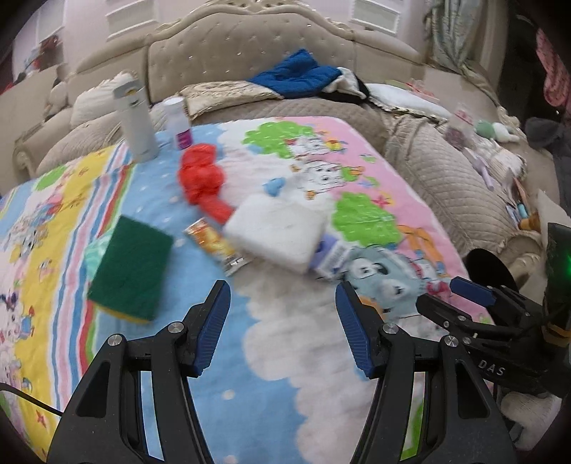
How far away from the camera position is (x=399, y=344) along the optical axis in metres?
0.065

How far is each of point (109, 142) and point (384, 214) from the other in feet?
4.173

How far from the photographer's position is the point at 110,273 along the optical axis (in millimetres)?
151

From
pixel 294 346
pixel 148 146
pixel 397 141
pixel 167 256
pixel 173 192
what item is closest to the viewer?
pixel 294 346

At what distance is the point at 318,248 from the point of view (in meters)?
0.220

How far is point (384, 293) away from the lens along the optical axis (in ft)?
0.655

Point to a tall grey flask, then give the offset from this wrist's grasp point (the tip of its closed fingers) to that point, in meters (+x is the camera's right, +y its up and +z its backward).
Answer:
(137,121), offset (-0.258, 0.234, -0.163)

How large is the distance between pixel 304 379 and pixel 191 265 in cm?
15.8

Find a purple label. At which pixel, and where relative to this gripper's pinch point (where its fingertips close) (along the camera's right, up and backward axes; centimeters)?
(185,140), offset (-18.8, 21.5, -23.9)

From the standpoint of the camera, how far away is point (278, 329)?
0.181 m

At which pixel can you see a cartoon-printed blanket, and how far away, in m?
(286, 357), 0.164 m

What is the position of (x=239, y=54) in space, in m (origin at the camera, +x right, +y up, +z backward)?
(-0.273, 1.131, -1.031)

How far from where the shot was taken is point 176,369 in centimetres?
5.4

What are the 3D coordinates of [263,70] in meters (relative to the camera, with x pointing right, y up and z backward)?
(-0.124, 1.054, -1.142)

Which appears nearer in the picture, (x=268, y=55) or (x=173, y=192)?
(x=173, y=192)

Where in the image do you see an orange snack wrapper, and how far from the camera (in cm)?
(214,246), 22.3 cm

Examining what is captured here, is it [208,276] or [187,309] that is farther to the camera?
[208,276]

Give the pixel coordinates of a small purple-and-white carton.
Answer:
(330, 259)

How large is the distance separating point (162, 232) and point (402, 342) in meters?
0.225

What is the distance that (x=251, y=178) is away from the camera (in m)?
0.312

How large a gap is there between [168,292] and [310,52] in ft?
5.115

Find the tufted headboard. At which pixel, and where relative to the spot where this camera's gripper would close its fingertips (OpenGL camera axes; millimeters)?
[228,54], offset (-337, 1167, -887)

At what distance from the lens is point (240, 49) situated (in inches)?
39.49
